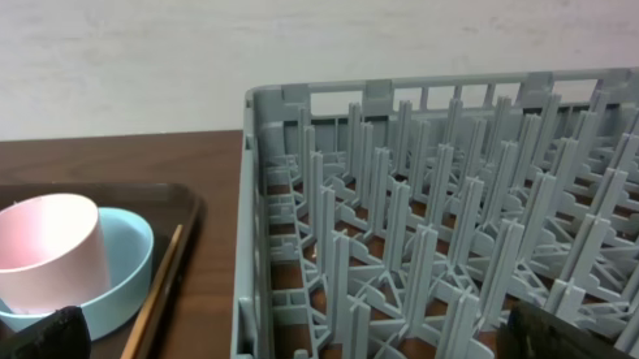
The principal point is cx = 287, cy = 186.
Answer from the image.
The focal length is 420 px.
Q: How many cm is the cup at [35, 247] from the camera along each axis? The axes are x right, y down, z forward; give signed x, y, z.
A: [-17.4, 4.2, 29.0]
